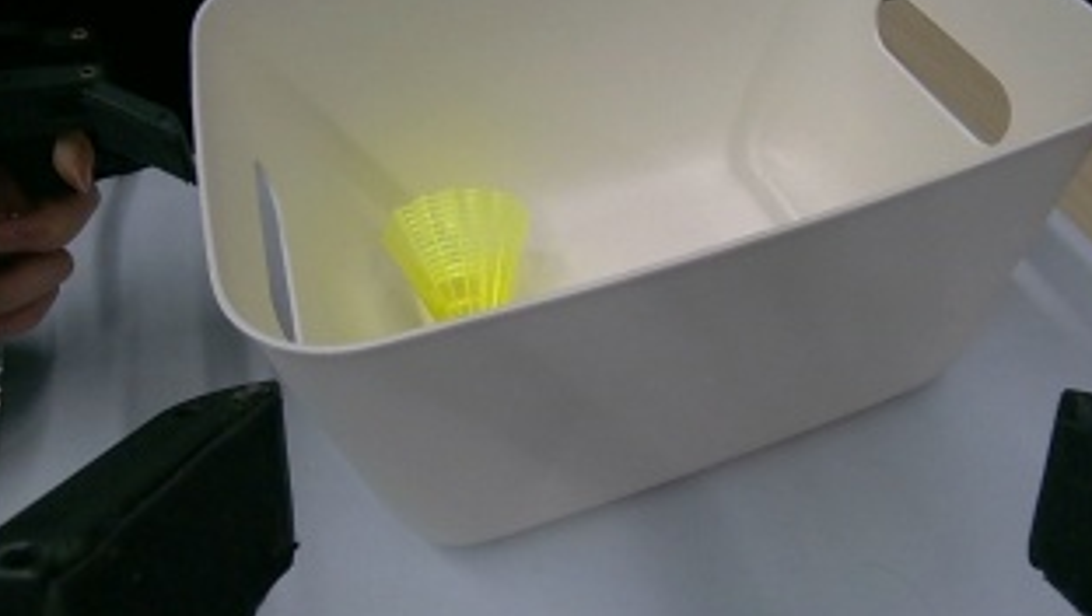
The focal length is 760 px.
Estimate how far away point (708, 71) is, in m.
0.365
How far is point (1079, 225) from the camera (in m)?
0.395
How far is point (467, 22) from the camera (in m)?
0.308
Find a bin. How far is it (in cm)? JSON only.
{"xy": [684, 334], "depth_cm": 20.4}
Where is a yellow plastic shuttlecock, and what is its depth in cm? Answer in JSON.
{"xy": [460, 250], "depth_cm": 31.9}
